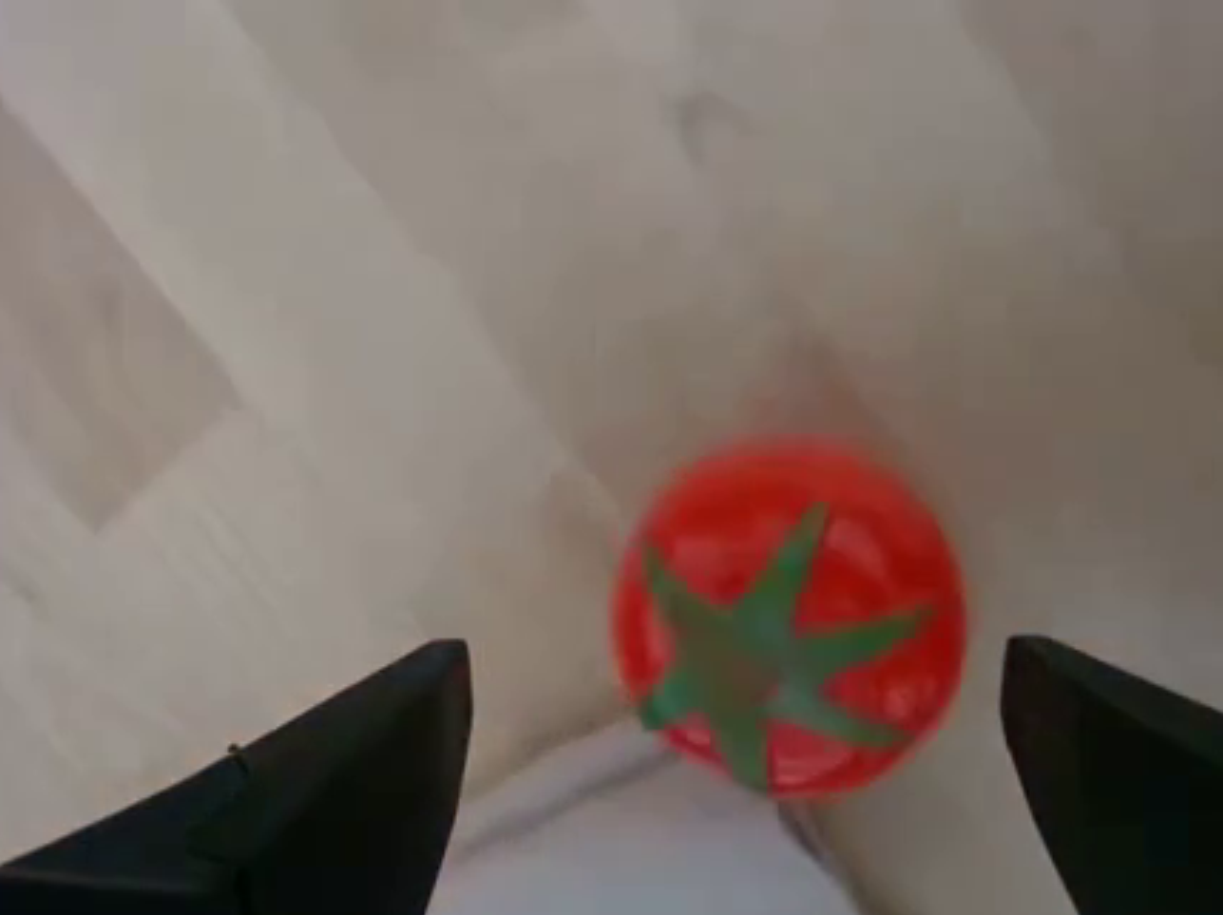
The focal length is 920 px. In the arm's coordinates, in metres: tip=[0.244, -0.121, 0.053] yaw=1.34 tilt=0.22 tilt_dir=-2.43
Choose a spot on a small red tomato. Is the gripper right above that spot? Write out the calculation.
Small red tomato: at (791, 594)
Spot straight below the gripper: (746, 623)
Gap right in the image ≈ 0.006 m
Gap up in the image ≈ 0.005 m
Image right, in the arm's axes = (cos(yaw), sin(yaw)) = (cos(1.34), sin(1.34)) = (0.229, 0.973)
Image up, in the arm's axes = (-sin(yaw), cos(yaw)) = (-0.973, 0.229)
Move = gap right * image right + gap up * image up = 0.006 * (0.229, 0.973) + 0.005 * (-0.973, 0.229) = (-0.003, 0.007) m
Goal = tip + move = (0.244, -0.121) + (-0.003, 0.007) = (0.241, -0.114) m
Length of the move = sqrt((-0.003)^2 + 0.007^2) = 0.008 m
Lined up (within 0.02 m)? 0.008 < 0.02, so yes
